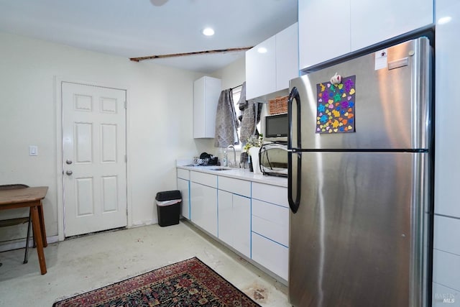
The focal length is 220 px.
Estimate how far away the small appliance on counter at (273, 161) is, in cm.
231.8
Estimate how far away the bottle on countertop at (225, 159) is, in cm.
364.7
